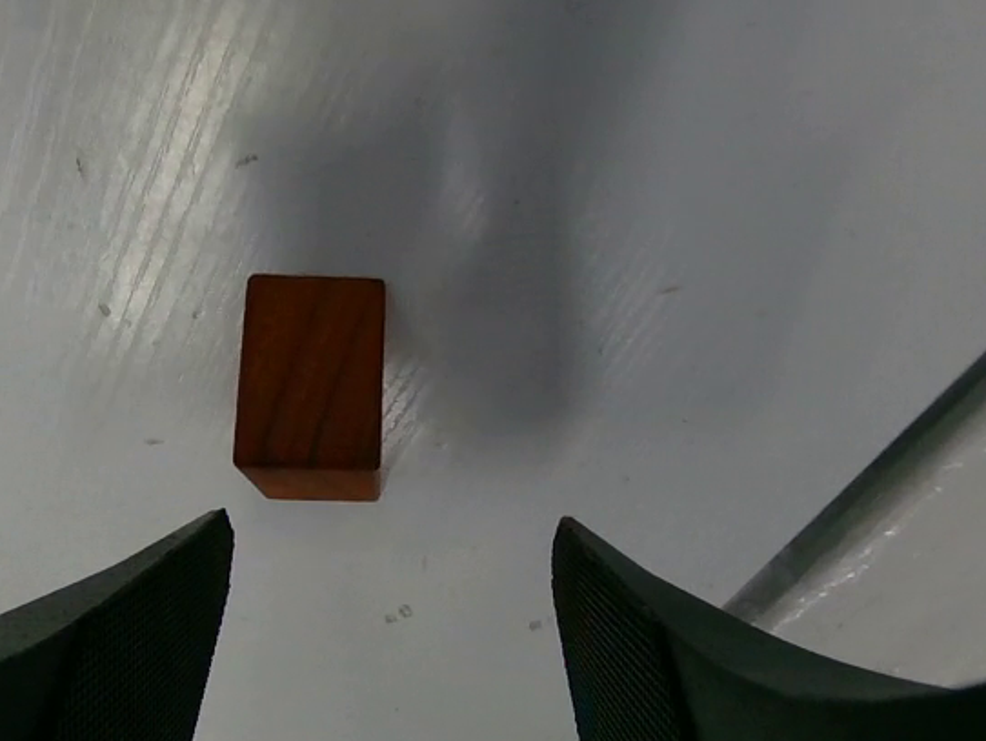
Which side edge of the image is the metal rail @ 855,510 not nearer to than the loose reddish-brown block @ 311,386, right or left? left
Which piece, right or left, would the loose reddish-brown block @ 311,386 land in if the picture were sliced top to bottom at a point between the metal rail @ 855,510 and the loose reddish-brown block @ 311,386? left
